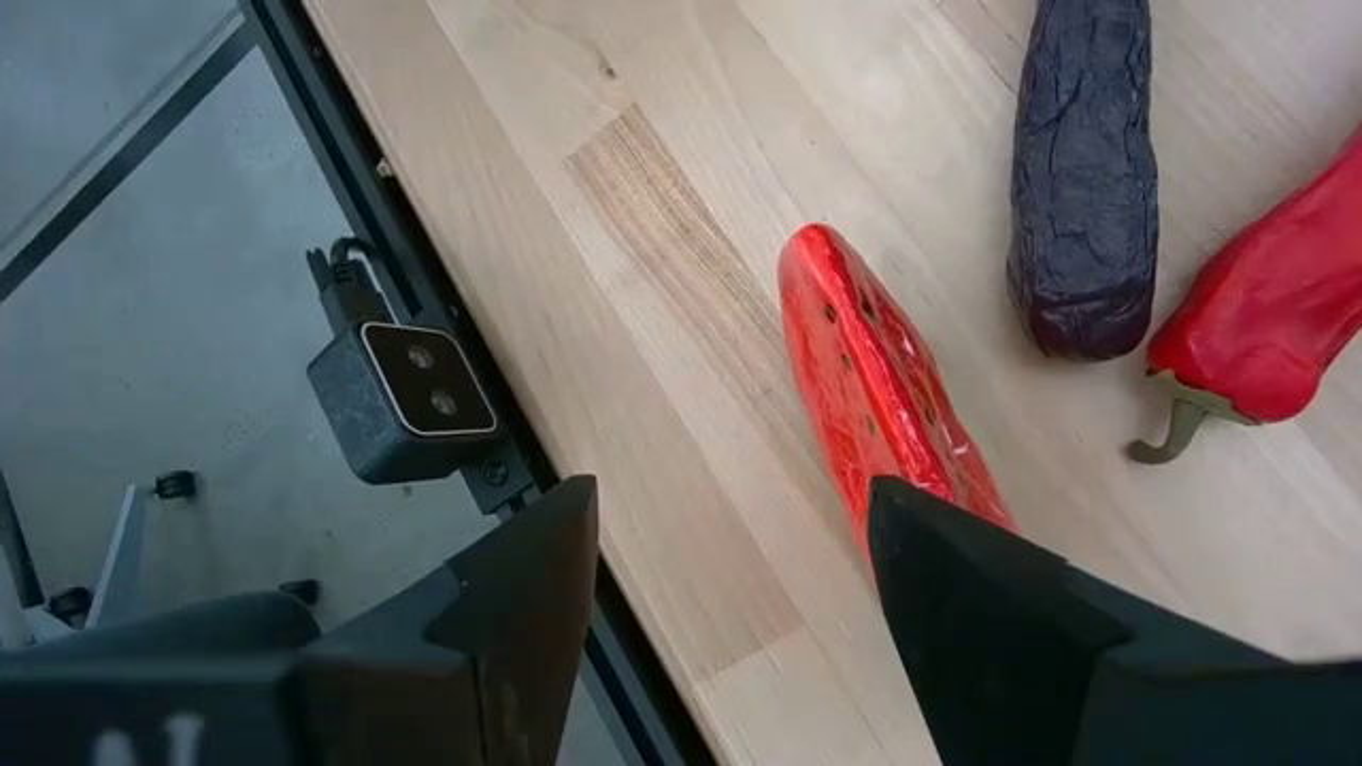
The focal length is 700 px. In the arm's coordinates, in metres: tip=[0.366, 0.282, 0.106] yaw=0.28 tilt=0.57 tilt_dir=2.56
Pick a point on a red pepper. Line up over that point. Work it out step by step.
Red pepper: at (890, 433)
Going straight down, the gripper lands at: (839, 469)
Error right in the image ≈ 0.016 m
Error up in the image ≈ 0.010 m
Image right, in the arm's axes = (cos(yaw), sin(yaw)) = (cos(0.28), sin(0.28)) = (0.961, 0.276)
Image up, in the arm's axes = (-sin(yaw), cos(yaw)) = (-0.276, 0.961)
Move = error right · image right + error up · image up = 0.016 · (0.961, 0.276) + 0.010 · (-0.276, 0.961) = (0.013, 0.014) m
Target = tip + move = (0.366, 0.282) + (0.013, 0.014) = (0.379, 0.296) m
Distance to move = √(0.013² + 0.014²) = 0.019 m
Lined up before moving (within 0.02 m)? 0.019 < 0.02, so yes
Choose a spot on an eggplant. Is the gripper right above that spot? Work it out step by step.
Eggplant: at (1086, 171)
Going straight down, the gripper lands at: (839, 469)
Error right in the image ≈ 0.061 m
Error up in the image ≈ 0.075 m
Image right, in the arm's axes = (cos(yaw), sin(yaw)) = (cos(0.28), sin(0.28)) = (0.961, 0.276)
Image up, in the arm's axes = (-sin(yaw), cos(yaw)) = (-0.276, 0.961)
Move = error right · image right + error up · image up = 0.061 · (0.961, 0.276) + 0.075 · (-0.276, 0.961) = (0.038, 0.089) m
Target = tip + move = (0.366, 0.282) + (0.038, 0.089) = (0.404, 0.371) m
Distance to move = √(0.038² + 0.089²) = 0.097 m
Lined up (within 0.02 m)? 0.097 ≥ 0.02, so no
